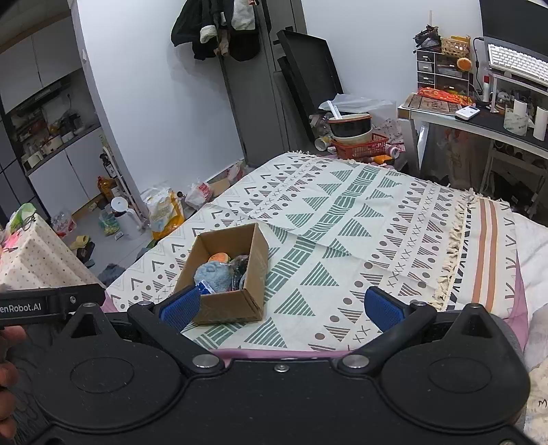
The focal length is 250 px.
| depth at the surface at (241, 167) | 191.1 cm. |
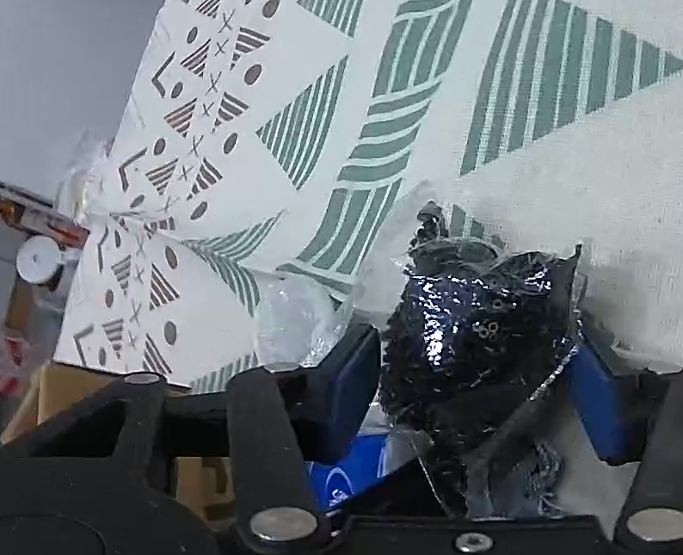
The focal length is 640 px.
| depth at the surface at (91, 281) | 52.2 cm. |
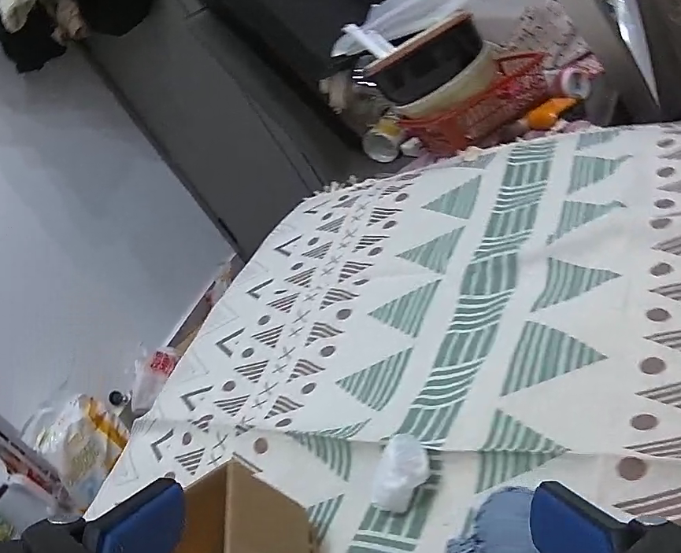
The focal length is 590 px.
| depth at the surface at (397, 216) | 69.0 cm. |
